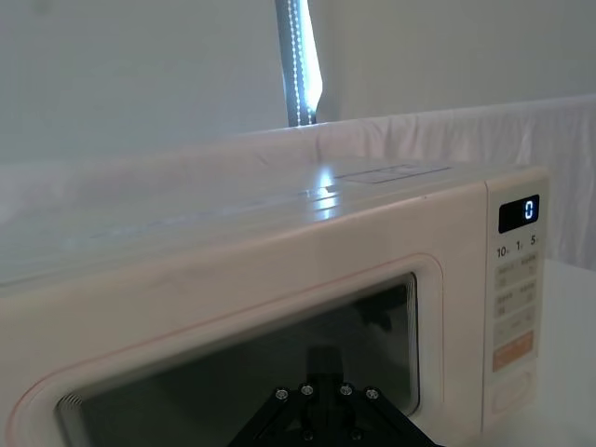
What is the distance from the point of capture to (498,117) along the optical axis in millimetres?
744

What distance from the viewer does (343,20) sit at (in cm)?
79.9

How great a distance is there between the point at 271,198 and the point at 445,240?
13.7 centimetres

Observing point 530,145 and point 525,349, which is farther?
point 530,145

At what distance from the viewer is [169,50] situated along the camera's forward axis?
67.7cm

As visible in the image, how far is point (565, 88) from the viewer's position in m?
1.025

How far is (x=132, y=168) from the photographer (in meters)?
0.462

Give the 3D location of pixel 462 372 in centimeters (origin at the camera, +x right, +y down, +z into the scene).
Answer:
(13.5, 12.5, 30.7)

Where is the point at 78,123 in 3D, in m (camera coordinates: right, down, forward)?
(-0.385, -0.173, 0.634)

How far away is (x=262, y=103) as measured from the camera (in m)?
0.772

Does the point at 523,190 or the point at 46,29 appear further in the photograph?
the point at 46,29

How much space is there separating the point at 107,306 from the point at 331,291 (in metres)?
0.123

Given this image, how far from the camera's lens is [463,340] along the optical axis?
0.298 meters

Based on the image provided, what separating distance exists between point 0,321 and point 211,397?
0.113 metres

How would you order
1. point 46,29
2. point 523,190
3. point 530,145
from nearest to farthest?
point 523,190
point 46,29
point 530,145

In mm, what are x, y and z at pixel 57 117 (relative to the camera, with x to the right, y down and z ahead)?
(-412, -178, 619)

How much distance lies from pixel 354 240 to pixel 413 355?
0.402 ft

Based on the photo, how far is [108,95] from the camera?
648 mm

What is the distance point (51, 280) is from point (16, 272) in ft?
0.098

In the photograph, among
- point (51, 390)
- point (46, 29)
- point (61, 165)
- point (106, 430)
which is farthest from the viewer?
point (46, 29)

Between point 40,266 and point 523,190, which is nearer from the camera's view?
point 40,266

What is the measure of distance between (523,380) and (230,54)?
27.76 inches

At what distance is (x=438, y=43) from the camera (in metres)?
0.888
